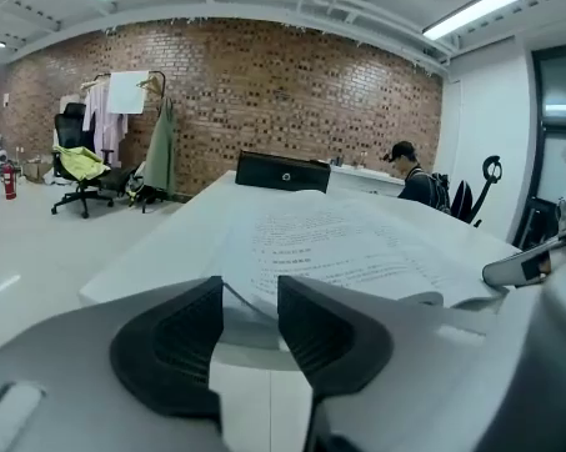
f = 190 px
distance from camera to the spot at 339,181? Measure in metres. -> 1.855m
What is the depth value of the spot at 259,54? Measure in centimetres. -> 157.6cm
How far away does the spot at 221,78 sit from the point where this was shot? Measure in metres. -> 1.632m
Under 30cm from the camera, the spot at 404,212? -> no
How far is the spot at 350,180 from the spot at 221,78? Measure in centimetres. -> 183.3cm
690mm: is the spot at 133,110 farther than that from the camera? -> yes
